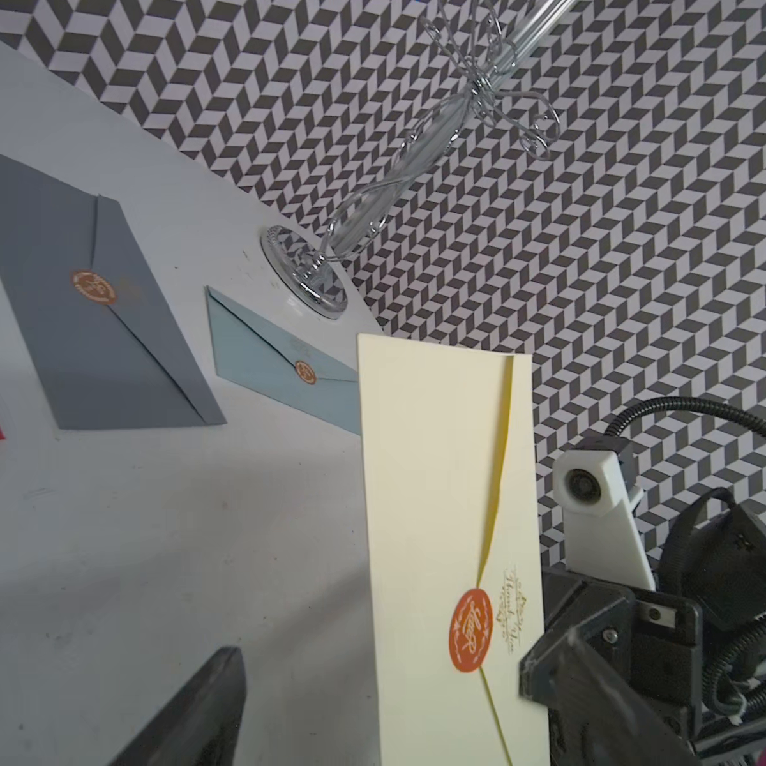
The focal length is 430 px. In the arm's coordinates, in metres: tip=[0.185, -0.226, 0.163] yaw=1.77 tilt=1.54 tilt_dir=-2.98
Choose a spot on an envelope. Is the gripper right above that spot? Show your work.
Envelope: at (441, 505)
Going straight down, the gripper lands: below the image
Error right in the image ~ 0.030 m
Error up in the image ~ 0.068 m
Image right, in the arm's axes = (cos(yaw), sin(yaw)) = (cos(1.77), sin(1.77)) = (-0.198, 0.980)
Image up, in the arm's axes = (-sin(yaw), cos(yaw)) = (-0.980, -0.198)
Move = error right * image right + error up * image up = 0.030 * (-0.198, 0.980) + 0.068 * (-0.980, -0.198) = (-0.073, 0.016) m
Target = tip + move = (0.185, -0.226) + (-0.073, 0.016) = (0.112, -0.210) m
Distance to move = sqrt((-0.073)**2 + 0.016**2) = 0.075 m
Lined up (within 0.02 m)? 0.075 >= 0.02, so no
